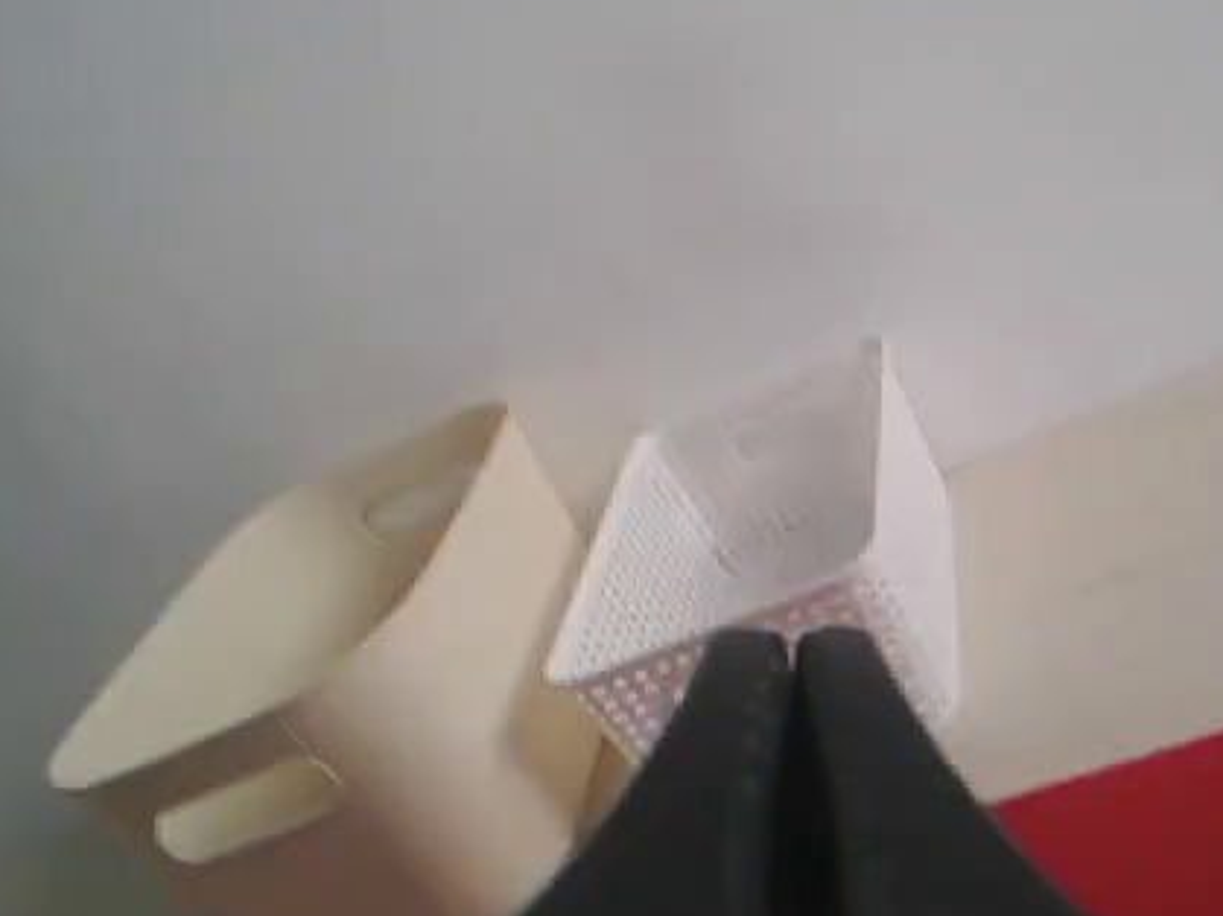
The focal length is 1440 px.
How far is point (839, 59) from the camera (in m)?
0.646
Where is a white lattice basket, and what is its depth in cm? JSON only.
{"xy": [792, 514], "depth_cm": 74.6}
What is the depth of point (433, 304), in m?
0.720
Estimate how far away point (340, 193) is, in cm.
69.8
